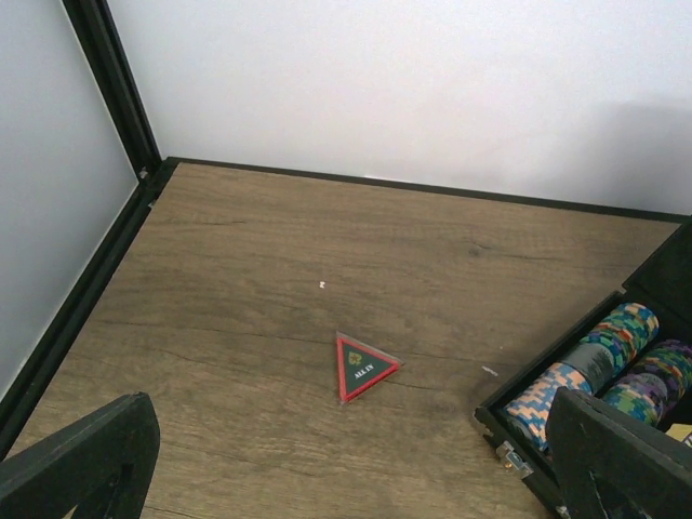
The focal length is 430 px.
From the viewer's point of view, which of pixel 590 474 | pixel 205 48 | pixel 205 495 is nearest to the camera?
pixel 590 474

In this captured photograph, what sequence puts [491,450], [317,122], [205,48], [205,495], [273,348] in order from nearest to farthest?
[205,495] → [491,450] → [273,348] → [205,48] → [317,122]

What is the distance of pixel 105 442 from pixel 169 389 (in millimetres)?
316

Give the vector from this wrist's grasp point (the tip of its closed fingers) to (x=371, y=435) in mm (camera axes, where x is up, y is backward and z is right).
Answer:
(-107, -252, 17)

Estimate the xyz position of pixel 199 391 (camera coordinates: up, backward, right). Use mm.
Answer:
(-110, -362, -129)

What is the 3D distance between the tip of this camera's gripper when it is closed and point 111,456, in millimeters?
48

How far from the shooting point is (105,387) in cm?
35.9

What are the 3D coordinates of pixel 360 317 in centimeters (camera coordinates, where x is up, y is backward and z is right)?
(-5.3, -41.8, 1.0)

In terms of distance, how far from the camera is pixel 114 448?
0.079m

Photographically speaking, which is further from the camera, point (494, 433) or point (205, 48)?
point (205, 48)

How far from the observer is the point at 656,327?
0.384 m

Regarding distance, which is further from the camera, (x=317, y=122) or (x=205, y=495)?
(x=317, y=122)

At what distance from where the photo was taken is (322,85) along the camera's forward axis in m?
0.479

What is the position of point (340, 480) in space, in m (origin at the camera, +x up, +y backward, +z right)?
(-0.168, -0.325, -0.008)

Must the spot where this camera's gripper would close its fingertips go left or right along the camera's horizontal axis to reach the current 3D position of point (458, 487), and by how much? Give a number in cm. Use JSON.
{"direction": "right", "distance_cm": 8.4}

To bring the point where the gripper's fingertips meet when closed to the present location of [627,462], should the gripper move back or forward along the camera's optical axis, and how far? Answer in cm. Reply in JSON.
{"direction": "back", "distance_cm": 2.6}

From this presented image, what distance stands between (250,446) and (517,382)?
0.732ft

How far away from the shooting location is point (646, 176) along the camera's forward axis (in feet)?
1.705

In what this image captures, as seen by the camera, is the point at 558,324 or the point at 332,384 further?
the point at 558,324

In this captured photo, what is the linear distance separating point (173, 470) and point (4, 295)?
23.7 cm

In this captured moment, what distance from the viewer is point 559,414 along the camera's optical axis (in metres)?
0.091

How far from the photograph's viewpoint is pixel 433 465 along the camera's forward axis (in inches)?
13.20

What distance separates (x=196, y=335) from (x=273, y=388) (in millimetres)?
92

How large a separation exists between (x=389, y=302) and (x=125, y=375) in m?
0.252

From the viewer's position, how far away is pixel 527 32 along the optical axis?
0.412 meters

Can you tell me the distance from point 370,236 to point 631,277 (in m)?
0.265

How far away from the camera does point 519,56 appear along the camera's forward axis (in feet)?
1.412
